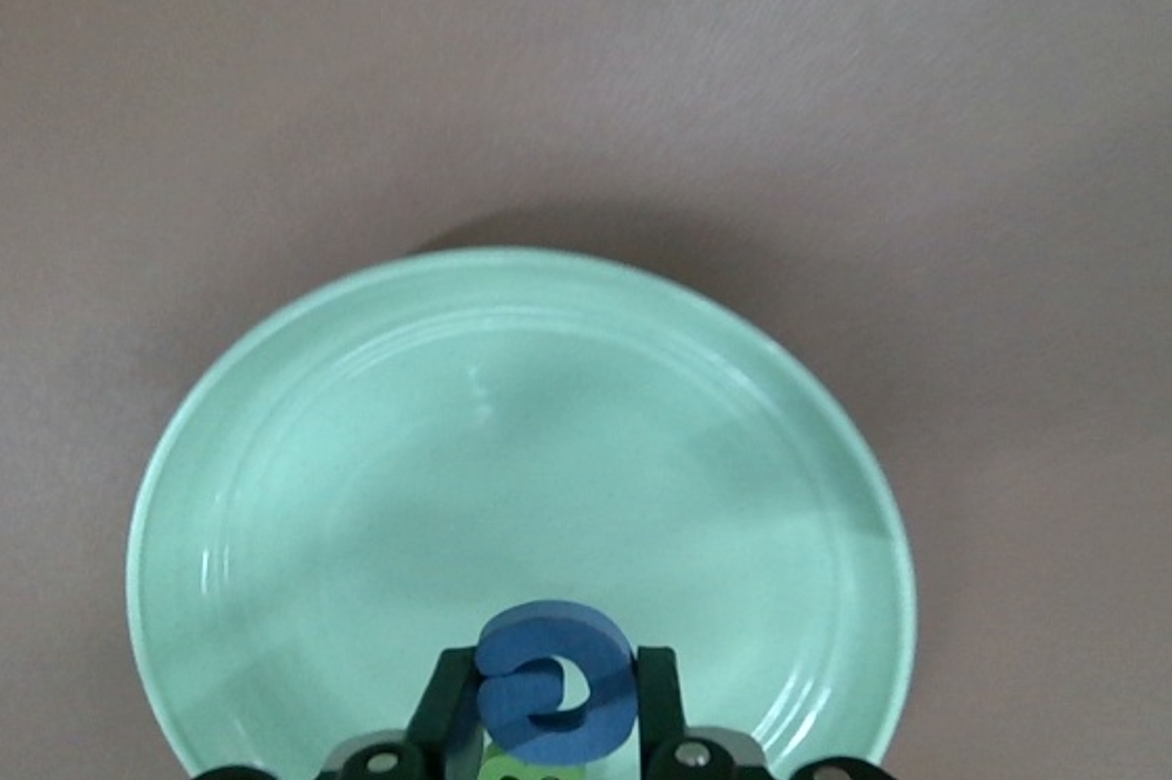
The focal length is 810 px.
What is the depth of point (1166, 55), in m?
0.184
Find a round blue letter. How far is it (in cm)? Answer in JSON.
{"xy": [555, 682], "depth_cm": 14.9}
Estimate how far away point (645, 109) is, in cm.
19.2
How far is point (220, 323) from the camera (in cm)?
21.1
